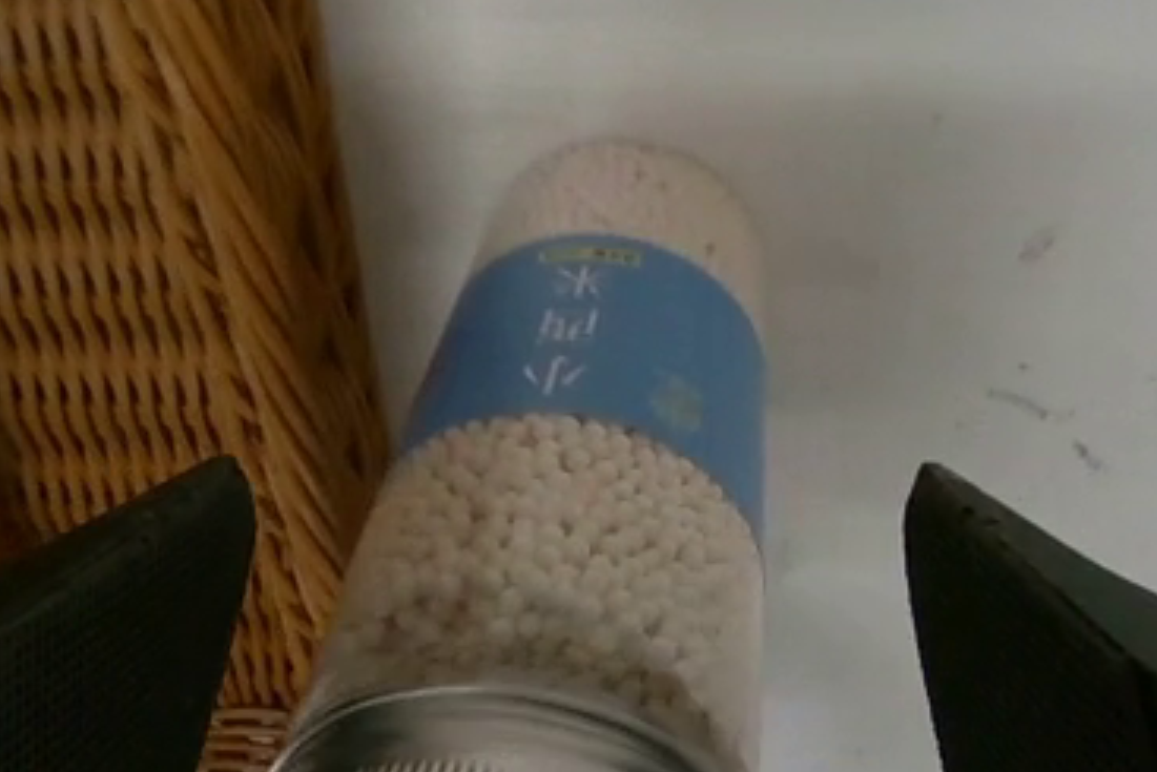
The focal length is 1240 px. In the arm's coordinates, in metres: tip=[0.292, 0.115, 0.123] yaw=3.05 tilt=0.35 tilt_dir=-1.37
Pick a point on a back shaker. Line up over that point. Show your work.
Back shaker: pixel (584, 521)
Spot straight below the gripper: (619, 302)
Offset right in the picture ≈ 0.001 m
Offset up in the picture ≈ -0.006 m
Picture right, in the arm's axes = (cos(yaw), sin(yaw)) = (cos(3.05), sin(3.05)) = (-0.996, 0.091)
Picture up, in the arm's axes = (-sin(yaw), cos(yaw)) = (-0.091, -0.996)
Move = offset right × picture right + offset up × picture up = 0.001 × (-0.996, 0.091) + (-0.006) × (-0.091, -0.996) = (0.000, 0.006) m
Goal = tip + move = (0.292, 0.115) + (0.000, 0.006) = (0.292, 0.121) m
Distance to move = √(0.000² + 0.006²) = 0.006 m
Lined up before moving (within 0.02 m)? 0.006 < 0.02, so yes
